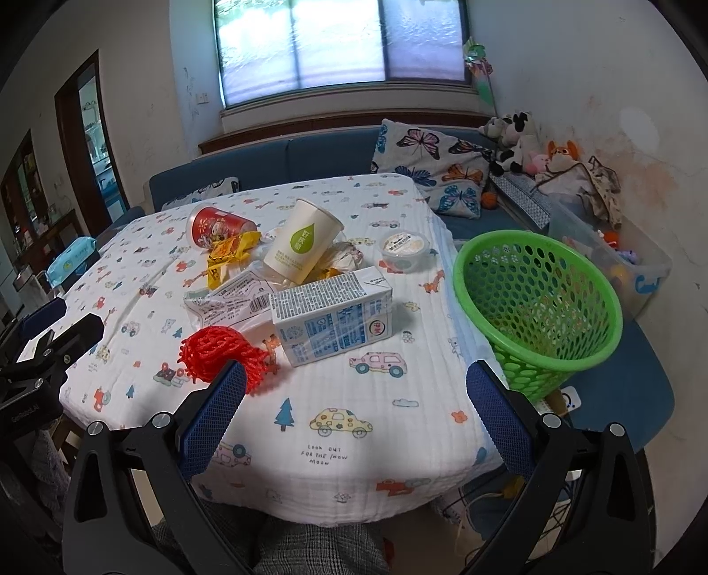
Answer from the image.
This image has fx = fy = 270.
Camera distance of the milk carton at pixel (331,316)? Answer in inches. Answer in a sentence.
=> The milk carton at pixel (331,316) is at a depth of 9.1 inches.
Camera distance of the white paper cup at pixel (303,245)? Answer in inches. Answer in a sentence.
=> The white paper cup at pixel (303,245) is at a depth of 11.2 inches.
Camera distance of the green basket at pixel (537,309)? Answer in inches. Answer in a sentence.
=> The green basket at pixel (537,309) is at a depth of 17.4 inches.
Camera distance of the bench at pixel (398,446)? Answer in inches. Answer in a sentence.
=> The bench at pixel (398,446) is at a depth of 7.4 inches.
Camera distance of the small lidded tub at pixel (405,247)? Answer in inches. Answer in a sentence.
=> The small lidded tub at pixel (405,247) is at a depth of 13.8 inches.
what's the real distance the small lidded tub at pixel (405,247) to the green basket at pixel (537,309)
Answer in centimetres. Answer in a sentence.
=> The distance of the small lidded tub at pixel (405,247) from the green basket at pixel (537,309) is about 31.5 centimetres.
